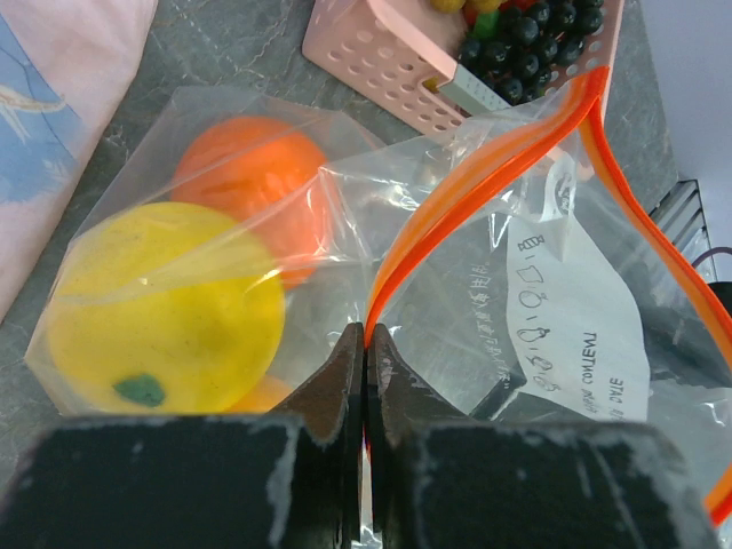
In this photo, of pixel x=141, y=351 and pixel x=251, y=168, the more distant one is pixel x=251, y=168.
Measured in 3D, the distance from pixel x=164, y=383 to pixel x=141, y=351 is 0.6 inches.
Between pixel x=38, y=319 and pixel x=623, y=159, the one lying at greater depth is pixel x=623, y=159.
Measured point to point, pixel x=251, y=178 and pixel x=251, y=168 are 0.2 inches apart.
